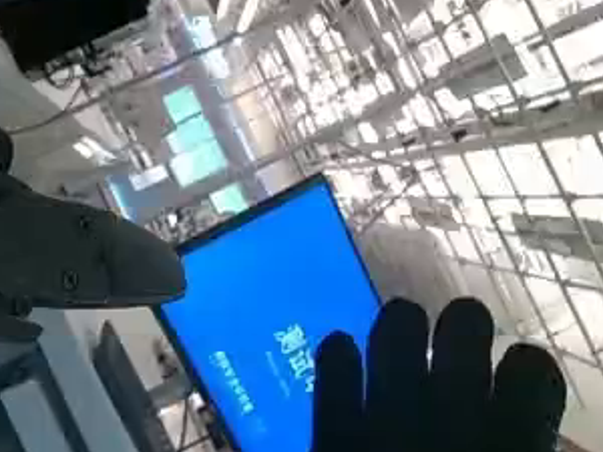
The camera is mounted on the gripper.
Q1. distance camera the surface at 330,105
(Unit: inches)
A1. It's roughly 240 in from the lens.

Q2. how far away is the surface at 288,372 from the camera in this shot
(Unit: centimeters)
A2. 126 cm from the camera.

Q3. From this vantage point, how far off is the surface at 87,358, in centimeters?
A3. I'd estimate 108 cm.

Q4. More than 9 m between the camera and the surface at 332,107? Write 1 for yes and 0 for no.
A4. 0

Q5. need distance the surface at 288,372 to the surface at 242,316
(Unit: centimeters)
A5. 12 cm

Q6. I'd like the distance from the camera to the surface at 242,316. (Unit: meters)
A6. About 1.22 m from the camera.

